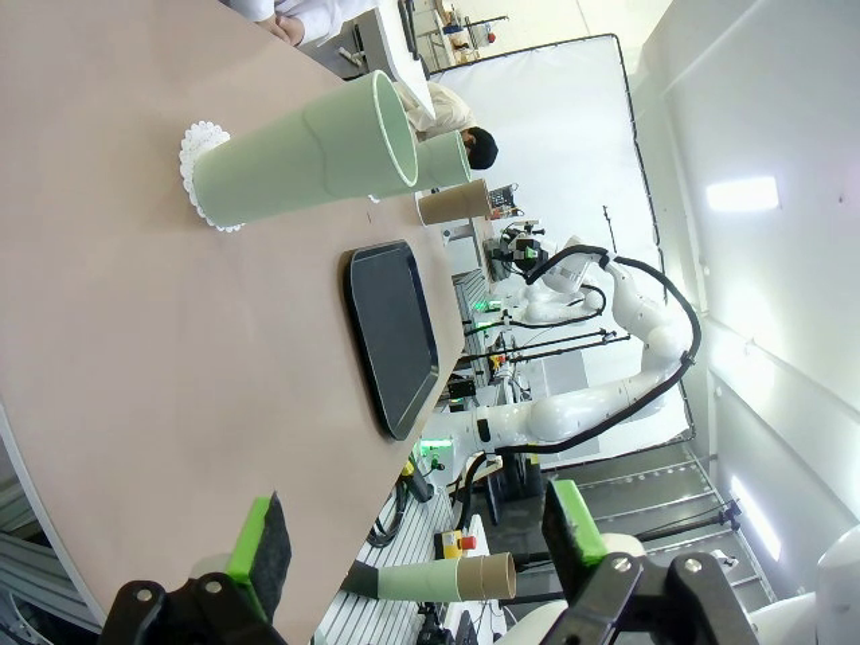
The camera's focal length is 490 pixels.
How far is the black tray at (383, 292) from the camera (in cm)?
76.3
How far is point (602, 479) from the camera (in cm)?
420.6
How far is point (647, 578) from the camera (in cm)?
9.2
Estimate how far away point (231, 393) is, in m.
0.341
